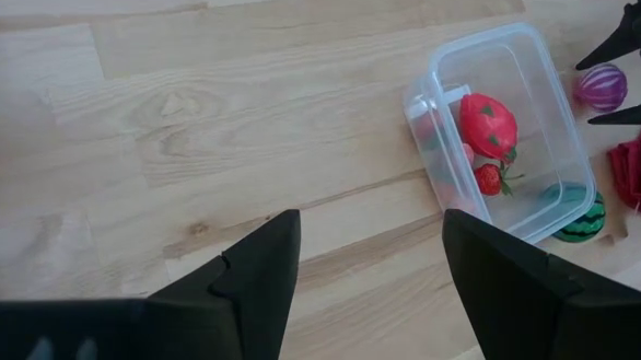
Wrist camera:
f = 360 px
viewer distance to the tupperware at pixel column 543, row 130 (cm): 32.8
the tupperware lateral side vs the fingertips: right
